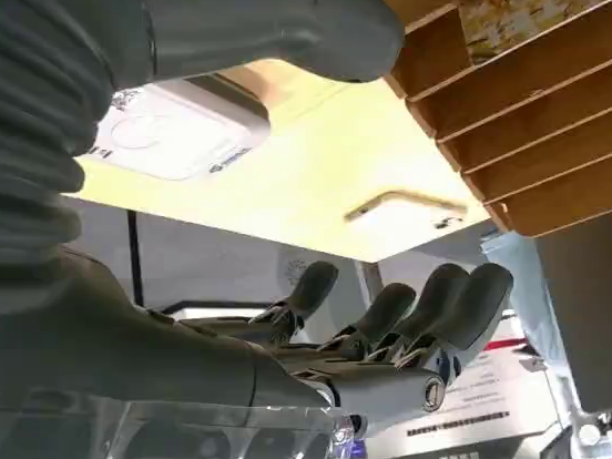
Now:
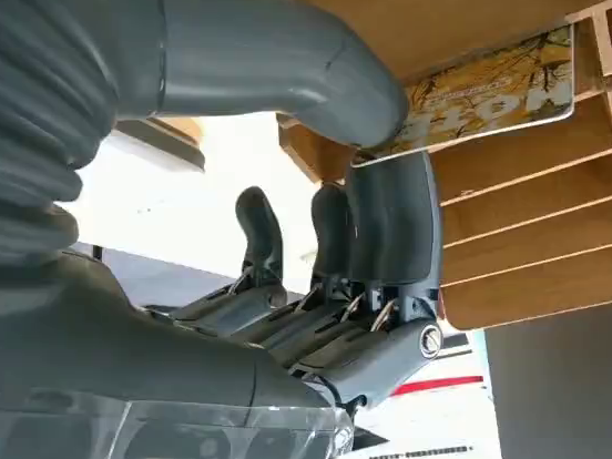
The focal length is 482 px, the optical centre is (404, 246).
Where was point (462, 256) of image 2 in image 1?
[527, 163]
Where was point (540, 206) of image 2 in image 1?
[601, 101]
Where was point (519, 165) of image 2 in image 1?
[583, 60]
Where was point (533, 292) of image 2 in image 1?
[594, 191]
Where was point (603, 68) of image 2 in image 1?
out of view
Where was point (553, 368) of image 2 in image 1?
[609, 276]
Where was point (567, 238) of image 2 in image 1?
out of view
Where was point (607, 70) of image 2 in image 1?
out of view
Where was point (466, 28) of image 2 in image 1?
out of view
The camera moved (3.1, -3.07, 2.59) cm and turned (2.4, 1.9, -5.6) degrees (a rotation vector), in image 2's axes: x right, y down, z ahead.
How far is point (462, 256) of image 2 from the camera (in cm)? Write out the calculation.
In image 1: (527, 163)
Lens distortion: small
Corrected for the turn = (527, 163) rotated by (-2.4, -1.9, 5.6) degrees = (516, 196)
Parallax in y = 196 - 256 = -60 px
Pixels from centre = 196 - 246 = -50 px
Depth = (focal length · move down - pixels from centre · move ahead) / parallax = (482 · (-3.07) - (-50) · 2.59) / (-60) = (-1479.74 - (-129.5)) / (-60) = -1350.24 / (-60) = 22.5 cm
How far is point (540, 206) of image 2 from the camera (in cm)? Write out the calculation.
In image 1: (601, 101)
Lens distortion: small
Corrected for the turn = (601, 101) rotated by (-2.4, -1.9, 5.6) degrees = (592, 143)
Parallax in y = 143 - 206 = -63 px
Pixels from centre = 143 - 246 = -103 px
Depth = (focal length · move down - pixels from centre · move ahead) / parallax = (482 · (-3.07) - (-103) · 2.59) / (-63) = (-1479.74 - (-266.77)) / (-63) = -1212.97 / (-63) = 19.3 cm
